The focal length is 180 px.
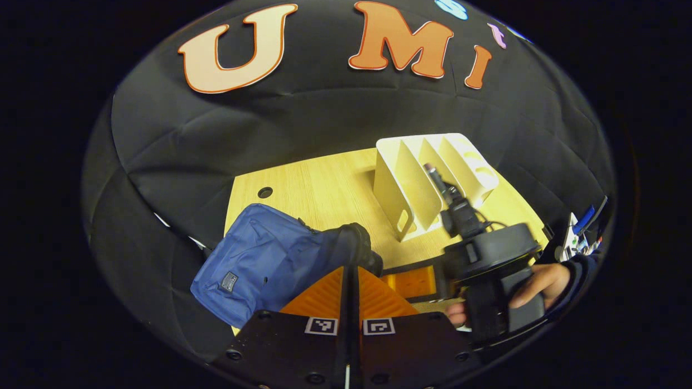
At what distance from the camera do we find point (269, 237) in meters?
0.339

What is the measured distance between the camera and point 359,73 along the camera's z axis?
0.375 meters

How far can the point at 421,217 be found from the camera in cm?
45.2

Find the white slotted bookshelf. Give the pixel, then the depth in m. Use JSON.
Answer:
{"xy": [411, 179], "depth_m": 0.469}

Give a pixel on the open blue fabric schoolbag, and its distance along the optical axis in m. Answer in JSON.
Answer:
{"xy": [263, 265], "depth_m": 0.295}

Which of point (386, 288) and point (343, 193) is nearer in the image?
point (386, 288)

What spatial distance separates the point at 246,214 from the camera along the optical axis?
363mm

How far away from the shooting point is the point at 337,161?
64.6 cm

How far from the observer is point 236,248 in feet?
1.000

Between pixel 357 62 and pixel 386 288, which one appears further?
pixel 357 62

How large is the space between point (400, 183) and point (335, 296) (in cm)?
48.7

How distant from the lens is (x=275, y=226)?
36.0 cm

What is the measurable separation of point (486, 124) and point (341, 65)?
88.4 centimetres

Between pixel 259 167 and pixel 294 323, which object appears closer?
pixel 294 323

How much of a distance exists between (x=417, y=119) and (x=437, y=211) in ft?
1.402

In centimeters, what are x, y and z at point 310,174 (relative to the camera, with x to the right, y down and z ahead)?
(-12.4, -7.7, 60.1)

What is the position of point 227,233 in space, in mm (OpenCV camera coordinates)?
(-267, 98, 326)

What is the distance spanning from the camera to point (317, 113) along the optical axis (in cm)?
46.1

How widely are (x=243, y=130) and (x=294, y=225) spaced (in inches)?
13.68
